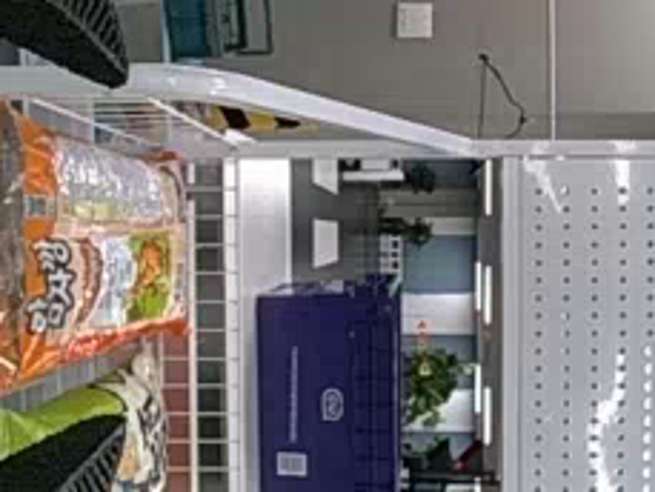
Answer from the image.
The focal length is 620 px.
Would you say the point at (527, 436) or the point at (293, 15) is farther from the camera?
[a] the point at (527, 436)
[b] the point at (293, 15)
[b] the point at (293, 15)
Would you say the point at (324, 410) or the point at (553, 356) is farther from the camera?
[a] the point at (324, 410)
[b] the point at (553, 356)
[a] the point at (324, 410)
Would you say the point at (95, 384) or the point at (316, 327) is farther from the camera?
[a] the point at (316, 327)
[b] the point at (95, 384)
[a] the point at (316, 327)
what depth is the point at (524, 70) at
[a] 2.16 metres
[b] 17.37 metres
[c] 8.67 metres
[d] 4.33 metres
[a] 2.16 metres
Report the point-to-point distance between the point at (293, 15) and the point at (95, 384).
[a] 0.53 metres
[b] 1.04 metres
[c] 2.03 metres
[c] 2.03 metres
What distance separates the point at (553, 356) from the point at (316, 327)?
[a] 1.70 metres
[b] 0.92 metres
[b] 0.92 metres
